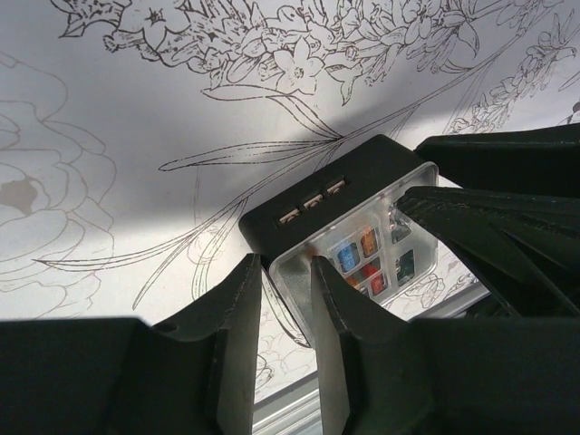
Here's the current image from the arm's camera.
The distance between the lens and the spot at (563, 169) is 0.14 m.
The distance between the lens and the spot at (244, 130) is 0.14 m.
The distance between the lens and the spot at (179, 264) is 0.16 m.
